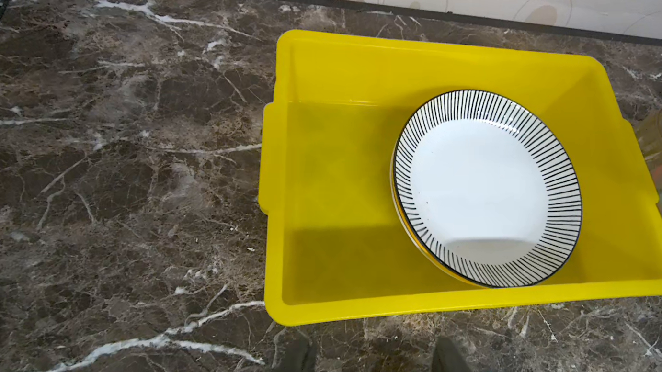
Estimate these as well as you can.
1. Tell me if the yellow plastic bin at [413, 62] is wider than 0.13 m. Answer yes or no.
Yes
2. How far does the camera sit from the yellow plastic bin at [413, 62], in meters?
~0.34 m
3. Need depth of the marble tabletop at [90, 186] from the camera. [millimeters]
~318 mm
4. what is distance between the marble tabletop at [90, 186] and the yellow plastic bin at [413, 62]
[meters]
~0.35 m
